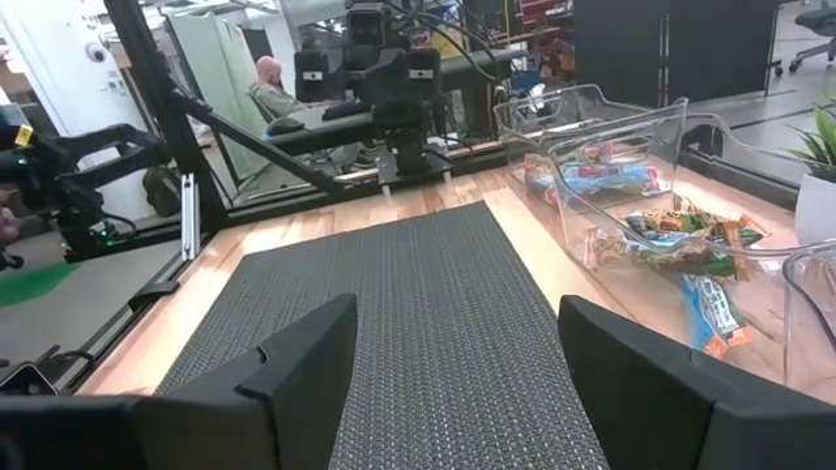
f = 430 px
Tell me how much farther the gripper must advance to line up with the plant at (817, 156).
Approximately 229 millimetres
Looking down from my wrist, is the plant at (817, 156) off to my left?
No
